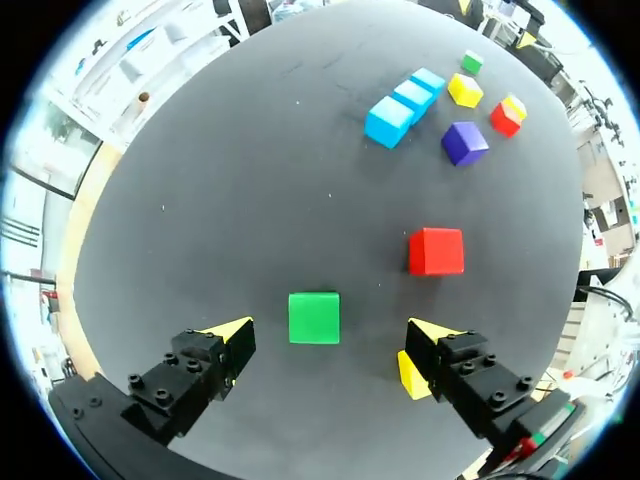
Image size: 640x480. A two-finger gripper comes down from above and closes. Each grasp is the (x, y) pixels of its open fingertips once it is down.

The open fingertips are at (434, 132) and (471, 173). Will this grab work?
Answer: Yes

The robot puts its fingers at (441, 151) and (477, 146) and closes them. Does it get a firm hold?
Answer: Yes

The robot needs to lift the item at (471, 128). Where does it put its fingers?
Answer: [[447, 125], [474, 173]]

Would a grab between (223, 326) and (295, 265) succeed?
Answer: No

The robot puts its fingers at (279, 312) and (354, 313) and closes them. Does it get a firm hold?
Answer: Yes

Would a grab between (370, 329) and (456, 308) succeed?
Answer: No

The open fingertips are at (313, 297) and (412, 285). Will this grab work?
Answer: No

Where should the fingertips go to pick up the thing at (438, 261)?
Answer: [[403, 302], [455, 220]]

